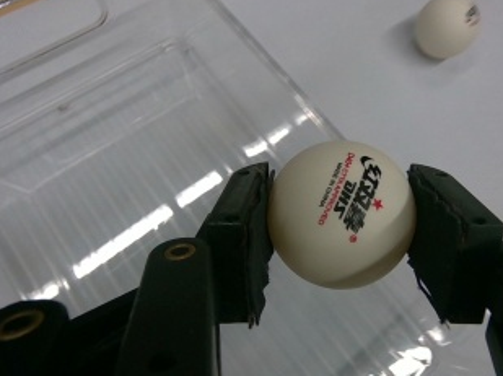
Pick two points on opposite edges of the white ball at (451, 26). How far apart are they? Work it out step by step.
True size ≈ 3.8 cm
Edge pixels: (415, 26), (479, 26)
Apparent size = 479 - 415 = 64 px
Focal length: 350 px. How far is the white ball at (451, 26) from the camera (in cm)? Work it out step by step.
Depth = focal length × true size / apparent size = 350 × 3.8 / 64 = 20.8 cm
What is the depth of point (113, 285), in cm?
18.3
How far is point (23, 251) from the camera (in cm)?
18.4
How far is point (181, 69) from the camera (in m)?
0.226
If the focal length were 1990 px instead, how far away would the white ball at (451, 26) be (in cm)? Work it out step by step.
Depth = focal length × true size / apparent size = 1990 × 3.8 / 64 = 118.2 cm
